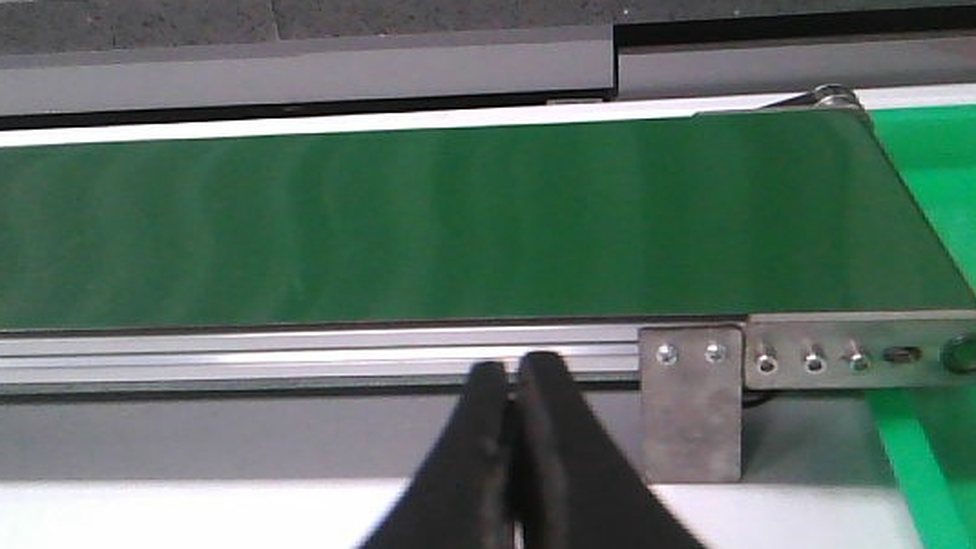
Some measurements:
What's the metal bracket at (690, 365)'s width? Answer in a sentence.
It measures about 1.2 inches.

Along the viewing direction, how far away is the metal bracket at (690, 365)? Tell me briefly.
Roughly 11.2 inches from the viewpoint.

